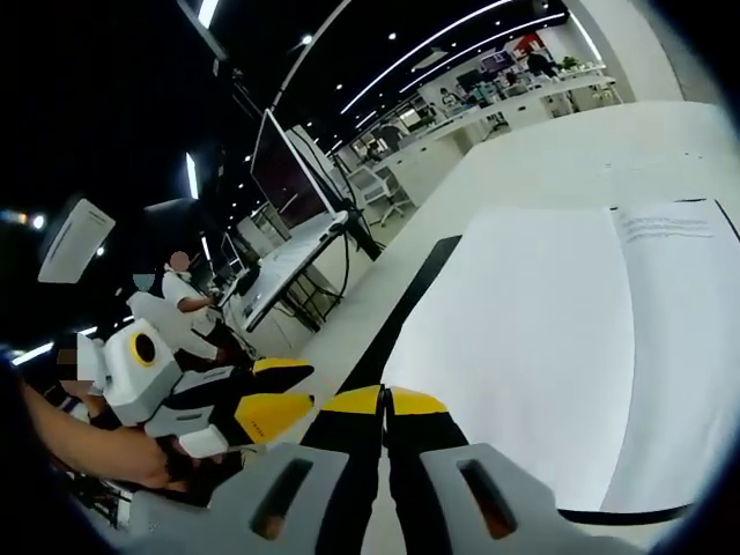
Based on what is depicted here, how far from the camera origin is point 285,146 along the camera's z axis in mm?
345

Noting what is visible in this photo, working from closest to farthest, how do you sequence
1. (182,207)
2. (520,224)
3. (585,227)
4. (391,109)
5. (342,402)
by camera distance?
(342,402)
(585,227)
(520,224)
(182,207)
(391,109)

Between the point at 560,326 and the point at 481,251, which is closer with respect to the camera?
the point at 560,326

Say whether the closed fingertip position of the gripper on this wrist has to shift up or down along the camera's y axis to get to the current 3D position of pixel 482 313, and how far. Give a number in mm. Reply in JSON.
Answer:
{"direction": "up", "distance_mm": 30}

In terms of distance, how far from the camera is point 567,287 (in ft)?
0.575

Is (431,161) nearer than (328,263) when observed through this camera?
No

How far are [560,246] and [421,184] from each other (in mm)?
2554

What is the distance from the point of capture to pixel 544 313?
0.177 metres

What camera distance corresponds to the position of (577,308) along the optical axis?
15.3 cm

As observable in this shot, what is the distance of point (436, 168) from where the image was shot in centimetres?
228.1

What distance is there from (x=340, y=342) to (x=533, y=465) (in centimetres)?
31.1

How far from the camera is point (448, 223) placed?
44.5 cm

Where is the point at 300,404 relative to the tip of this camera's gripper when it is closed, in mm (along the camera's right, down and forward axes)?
(-51, 10, 0)

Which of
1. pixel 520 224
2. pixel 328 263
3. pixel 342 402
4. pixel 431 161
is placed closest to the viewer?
pixel 342 402

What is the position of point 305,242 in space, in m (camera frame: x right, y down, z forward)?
(-0.133, -0.073, 0.425)

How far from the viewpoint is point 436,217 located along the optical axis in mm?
505

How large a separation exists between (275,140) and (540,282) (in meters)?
0.449

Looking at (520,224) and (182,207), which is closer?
(520,224)

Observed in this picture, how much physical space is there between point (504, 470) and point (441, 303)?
9.57 inches

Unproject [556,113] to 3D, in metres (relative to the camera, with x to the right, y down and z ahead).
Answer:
(2.887, -2.751, 2.435)

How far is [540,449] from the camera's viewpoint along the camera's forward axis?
100 mm

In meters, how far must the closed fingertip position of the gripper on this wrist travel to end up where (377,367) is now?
0.150

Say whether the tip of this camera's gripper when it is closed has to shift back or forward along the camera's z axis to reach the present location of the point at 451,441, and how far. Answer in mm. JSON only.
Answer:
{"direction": "back", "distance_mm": 60}

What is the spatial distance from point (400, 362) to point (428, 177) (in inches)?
99.39

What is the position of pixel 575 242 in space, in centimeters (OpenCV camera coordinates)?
(21.3, -4.4, 20.0)

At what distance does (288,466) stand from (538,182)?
1.601 feet

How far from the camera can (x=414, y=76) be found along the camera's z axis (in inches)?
163.96
